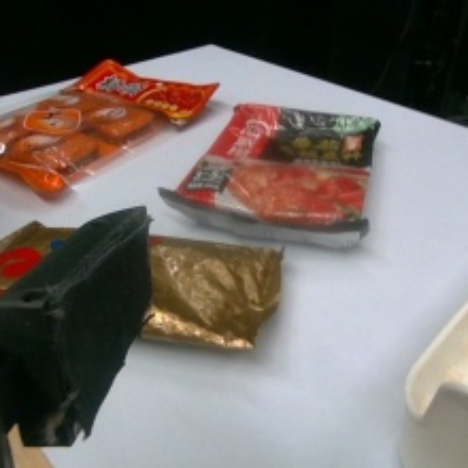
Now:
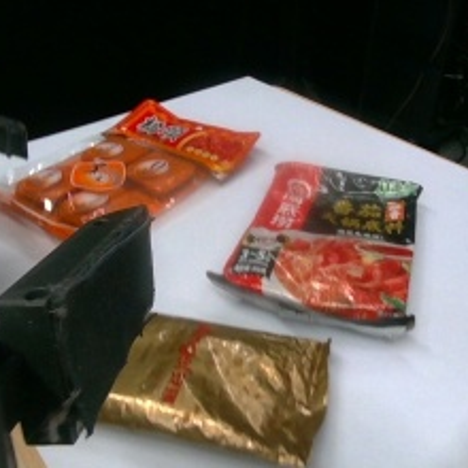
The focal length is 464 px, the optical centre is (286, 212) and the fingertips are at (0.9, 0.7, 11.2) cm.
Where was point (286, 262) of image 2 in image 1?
[239, 179]
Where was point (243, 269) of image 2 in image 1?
[196, 186]
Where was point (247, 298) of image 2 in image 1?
[200, 213]
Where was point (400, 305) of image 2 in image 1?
[354, 213]
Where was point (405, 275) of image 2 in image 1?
[360, 190]
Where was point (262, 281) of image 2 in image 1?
[215, 196]
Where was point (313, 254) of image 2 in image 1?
[267, 172]
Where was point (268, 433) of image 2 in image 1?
[217, 323]
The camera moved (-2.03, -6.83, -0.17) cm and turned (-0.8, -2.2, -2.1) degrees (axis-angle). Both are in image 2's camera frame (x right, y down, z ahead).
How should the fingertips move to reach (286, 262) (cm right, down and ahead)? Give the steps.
Same point in image 1: (239, 179)
Lens distortion: small
Corrected for the turn = (239, 179) rotated by (0.8, 2.2, 2.1) degrees = (258, 171)
Disparity in y = 171 - 262 = -91 px
Pixels from centre = 171 - 212 = -41 px
Depth = (focal length * move down - pixels from centre * move ahead) / disparity = (464 * (-6.83) - (-41) * (-0.17)) / (-91) = (-3169.12 - 6.97) / (-91) = -3176.09 / (-91) = 34.9 cm
Right of the camera = (x - centre x) * depth / focal length = (286 - 286) * 34.9 / 464 = 0.0 cm
Down from the camera = (y - centre y) * depth / focal length = (262 - 212) * 34.9 / 464 = 3.8 cm
Offset = (right, down, depth) - fingertips = (0.0, 3.8, 34.9) - (0.9, 0.7, 11.2) = (-0.9, 3.1, 23.7) cm
If I closed now, would that point be between the fingertips? no
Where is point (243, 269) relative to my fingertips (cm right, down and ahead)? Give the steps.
Same point in image 1: (196, 186)
Lens distortion: small
Corrected for the turn = (196, 186) rotated by (0.8, 2.2, 2.1) degrees = (215, 177)
Disparity in y = 177 - 269 = -92 px
Pixels from centre = 177 - 212 = -35 px
Depth = (focal length * move down - pixels from centre * move ahead) / disparity = (464 * (-6.83) - (-35) * (-0.17)) / (-92) = (-3169.12 - 5.95) / (-92) = -3175.07 / (-92) = 34.5 cm
Right of the camera = (x - centre x) * depth / focal length = (243 - 286) * 34.5 / 464 = -3.2 cm
Down from the camera = (y - centre y) * depth / focal length = (269 - 212) * 34.5 / 464 = 4.2 cm
Offset = (right, down, depth) - fingertips = (-3.2, 4.2, 34.5) - (0.9, 0.7, 11.2) = (-4.1, 3.5, 23.3) cm
If I closed now, would that point be between the fingertips? no
